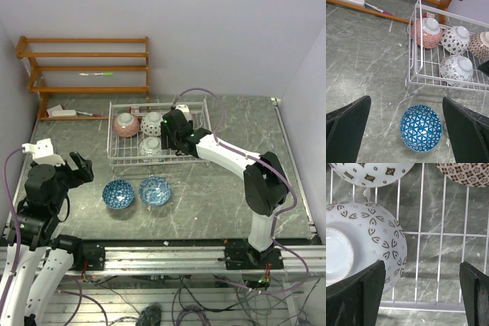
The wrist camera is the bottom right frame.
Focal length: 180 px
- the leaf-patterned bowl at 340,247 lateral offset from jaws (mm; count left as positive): +73
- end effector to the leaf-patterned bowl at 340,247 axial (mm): 11
